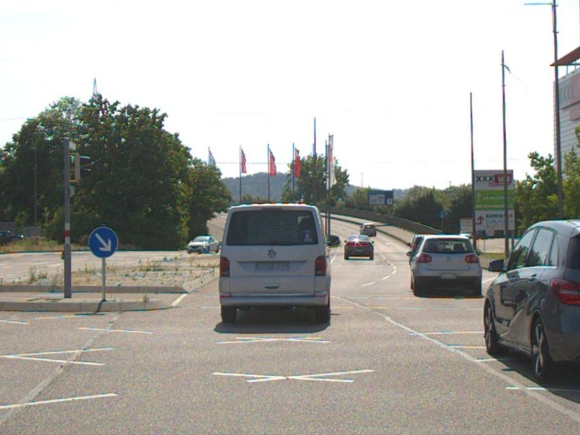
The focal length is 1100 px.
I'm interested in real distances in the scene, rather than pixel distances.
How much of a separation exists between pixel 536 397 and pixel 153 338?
714 cm

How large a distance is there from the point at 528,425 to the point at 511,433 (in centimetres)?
34

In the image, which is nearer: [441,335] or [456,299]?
[441,335]

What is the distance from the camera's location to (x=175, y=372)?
460 inches

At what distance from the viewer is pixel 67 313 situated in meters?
20.5

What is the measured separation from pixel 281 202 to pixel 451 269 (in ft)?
34.2

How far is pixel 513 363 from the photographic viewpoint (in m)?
12.2

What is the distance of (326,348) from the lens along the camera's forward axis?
45.6ft

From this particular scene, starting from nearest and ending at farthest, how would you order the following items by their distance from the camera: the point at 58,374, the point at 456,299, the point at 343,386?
the point at 343,386 → the point at 58,374 → the point at 456,299

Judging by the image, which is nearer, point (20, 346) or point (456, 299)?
point (20, 346)

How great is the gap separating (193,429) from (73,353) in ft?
18.1

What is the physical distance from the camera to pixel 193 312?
823 inches

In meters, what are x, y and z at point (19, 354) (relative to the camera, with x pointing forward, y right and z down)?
(13.39, -3.30, 1.59)

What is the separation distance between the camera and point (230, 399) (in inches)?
384

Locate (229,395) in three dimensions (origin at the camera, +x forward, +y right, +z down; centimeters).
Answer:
(995, -55, 153)

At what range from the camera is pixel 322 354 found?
1315 cm

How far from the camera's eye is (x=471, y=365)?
12.0m

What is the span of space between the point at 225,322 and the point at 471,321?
414cm

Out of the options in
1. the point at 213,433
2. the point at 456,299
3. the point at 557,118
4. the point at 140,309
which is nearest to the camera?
the point at 213,433

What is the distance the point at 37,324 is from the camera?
1836 cm

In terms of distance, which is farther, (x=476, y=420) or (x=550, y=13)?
(x=550, y=13)

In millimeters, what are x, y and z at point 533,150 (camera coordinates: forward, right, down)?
(72937, 16065, -4212)

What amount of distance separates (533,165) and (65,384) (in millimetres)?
65056
